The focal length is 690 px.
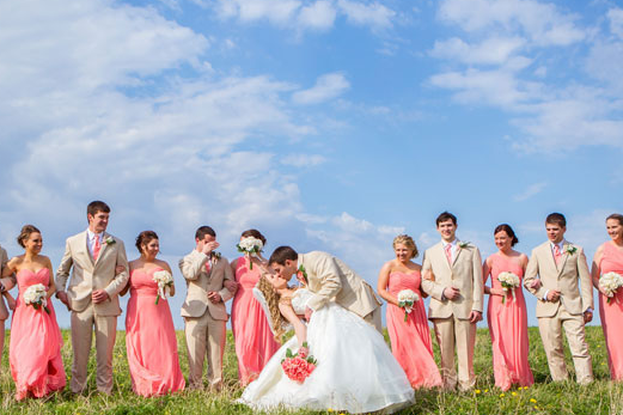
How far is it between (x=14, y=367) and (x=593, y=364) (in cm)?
1192

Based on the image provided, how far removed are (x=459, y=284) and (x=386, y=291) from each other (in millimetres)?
1277

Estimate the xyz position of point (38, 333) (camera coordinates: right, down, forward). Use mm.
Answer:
(-4502, 2081, 11548)

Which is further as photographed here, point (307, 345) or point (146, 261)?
point (146, 261)

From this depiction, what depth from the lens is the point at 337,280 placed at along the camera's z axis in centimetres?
940

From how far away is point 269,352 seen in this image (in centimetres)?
1249

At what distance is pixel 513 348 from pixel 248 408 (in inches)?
209

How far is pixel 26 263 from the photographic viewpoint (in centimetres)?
1184

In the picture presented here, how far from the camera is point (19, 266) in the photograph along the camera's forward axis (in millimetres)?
11858

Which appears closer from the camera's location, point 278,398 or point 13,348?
point 278,398

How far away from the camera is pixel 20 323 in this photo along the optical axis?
11.7 meters

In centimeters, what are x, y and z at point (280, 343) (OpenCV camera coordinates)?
(-55, 241, 1222)

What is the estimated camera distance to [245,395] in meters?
9.47

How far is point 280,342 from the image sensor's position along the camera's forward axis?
11358 millimetres

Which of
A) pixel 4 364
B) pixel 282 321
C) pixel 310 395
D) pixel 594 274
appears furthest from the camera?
pixel 4 364

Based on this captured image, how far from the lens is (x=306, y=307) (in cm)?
954

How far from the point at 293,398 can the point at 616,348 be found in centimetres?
643

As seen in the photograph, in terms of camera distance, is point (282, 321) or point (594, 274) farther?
point (594, 274)

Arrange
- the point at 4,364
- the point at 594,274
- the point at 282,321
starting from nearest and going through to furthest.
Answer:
the point at 282,321, the point at 594,274, the point at 4,364

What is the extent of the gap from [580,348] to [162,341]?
7.19 meters

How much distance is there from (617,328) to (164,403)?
7.78 meters

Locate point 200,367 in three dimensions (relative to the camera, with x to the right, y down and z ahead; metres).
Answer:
(-1.95, 2.83, 12.23)

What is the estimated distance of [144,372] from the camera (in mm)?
11902
